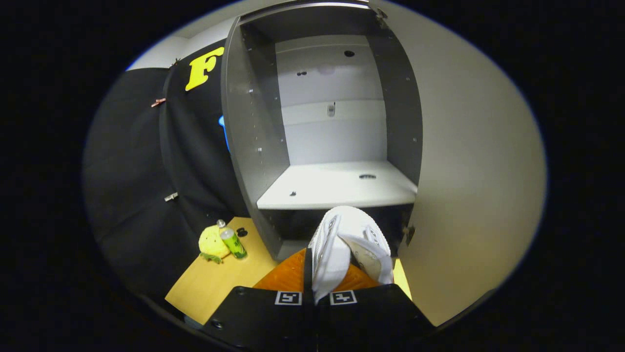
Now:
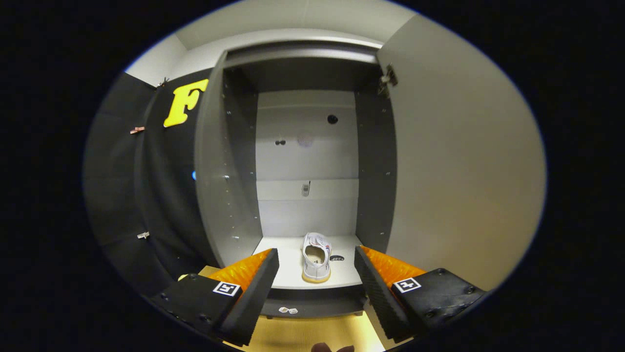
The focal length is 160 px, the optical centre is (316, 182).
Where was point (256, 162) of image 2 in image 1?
[280, 93]
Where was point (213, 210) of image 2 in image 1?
[240, 118]
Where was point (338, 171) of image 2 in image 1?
[362, 93]
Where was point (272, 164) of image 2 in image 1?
[297, 92]
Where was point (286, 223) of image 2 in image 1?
[315, 148]
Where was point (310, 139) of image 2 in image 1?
[330, 68]
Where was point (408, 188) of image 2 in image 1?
[424, 84]
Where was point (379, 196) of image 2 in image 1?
[403, 107]
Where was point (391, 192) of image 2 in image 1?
[412, 96]
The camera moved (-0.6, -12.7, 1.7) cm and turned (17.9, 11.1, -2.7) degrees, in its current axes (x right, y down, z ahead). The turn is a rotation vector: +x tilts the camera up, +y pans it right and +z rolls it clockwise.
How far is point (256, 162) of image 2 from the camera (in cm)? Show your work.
Same point in image 1: (280, 93)
Lens distortion: too large to triangulate
Depth by eye: about 49.1 cm
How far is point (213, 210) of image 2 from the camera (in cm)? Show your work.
Same point in image 1: (240, 118)
Lens distortion: too large to triangulate
Depth by eye: about 24.6 cm
